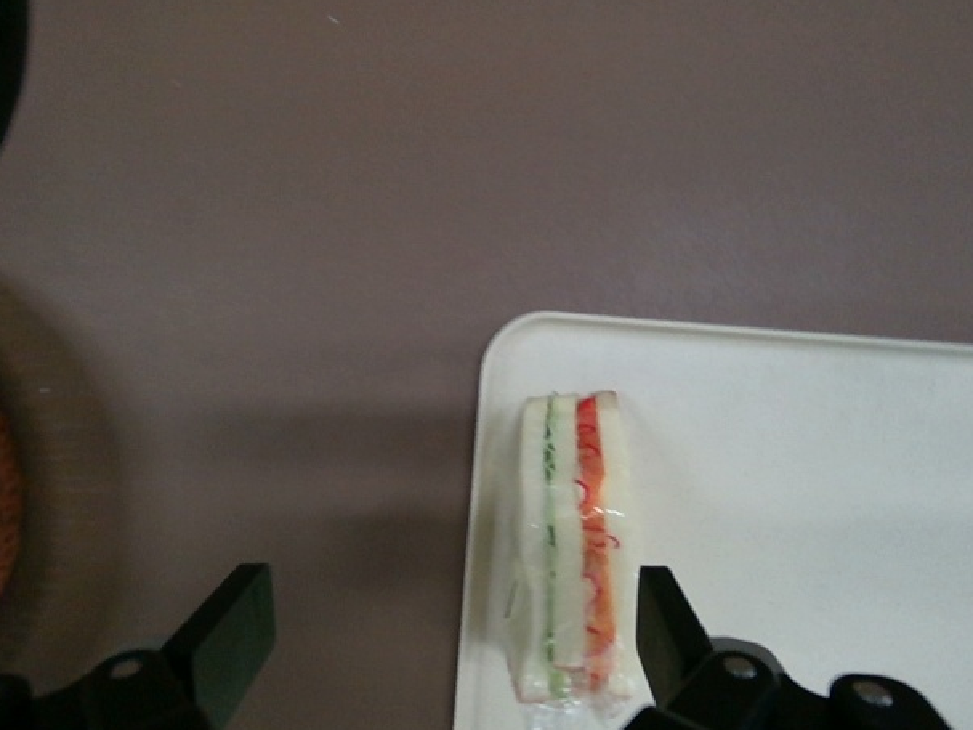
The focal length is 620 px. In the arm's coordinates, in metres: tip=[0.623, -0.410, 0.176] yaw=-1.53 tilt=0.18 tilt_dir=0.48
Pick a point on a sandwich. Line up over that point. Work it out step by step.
Sandwich: at (568, 547)
Spot straight below the gripper: (506, 469)
Gap right in the picture ≈ 0.031 m
Gap up in the picture ≈ -0.024 m
Picture right, in the arm's axes = (cos(yaw), sin(yaw)) = (cos(-1.53), sin(-1.53)) = (0.041, -0.999)
Picture up, in the arm's axes = (-sin(yaw), cos(yaw)) = (0.999, 0.041)
Move = gap right × picture right + gap up × picture up = 0.031 × (0.041, -0.999) + (-0.024) × (0.999, 0.041) = (-0.023, -0.032) m
New position = tip + move = (0.623, -0.410) + (-0.023, -0.032) = (0.600, -0.442) m
Distance to move = √((-0.023)² + (-0.032)²) = 0.039 m
Already lined up (within 0.02 m)? 0.039 ≥ 0.02, so no
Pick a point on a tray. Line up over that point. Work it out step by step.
Tray: at (823, 511)
Spot straight below the gripper: (506, 469)
Gap right in the picture ≈ 0.165 m
Gap up in the picture ≈ -0.023 m
Picture right, in the arm's axes = (cos(yaw), sin(yaw)) = (cos(-1.53), sin(-1.53)) = (0.041, -0.999)
Picture up, in the arm's axes = (-sin(yaw), cos(yaw)) = (0.999, 0.041)
Move = gap right × picture right + gap up × picture up = 0.165 × (0.041, -0.999) + (-0.023) × (0.999, 0.041) = (-0.016, -0.166) m
New position = tip + move = (0.623, -0.410) + (-0.016, -0.166) = (0.607, -0.576) m
Distance to move = √((-0.016)² + (-0.166)²) = 0.167 m
Already lined up (within 0.02 m)? 0.167 ≥ 0.02, so no
